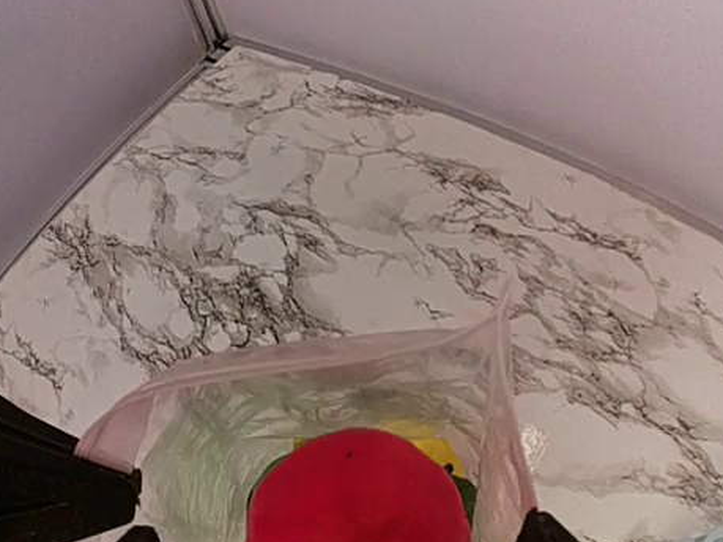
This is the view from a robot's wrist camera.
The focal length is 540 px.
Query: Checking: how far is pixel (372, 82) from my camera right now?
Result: 621 millimetres
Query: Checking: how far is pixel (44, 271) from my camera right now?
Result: 543 millimetres
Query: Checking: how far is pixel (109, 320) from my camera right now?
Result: 498 millimetres
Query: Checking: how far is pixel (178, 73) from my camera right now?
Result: 730 millimetres
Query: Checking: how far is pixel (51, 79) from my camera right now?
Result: 562 millimetres
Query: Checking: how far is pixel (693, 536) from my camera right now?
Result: 333 millimetres
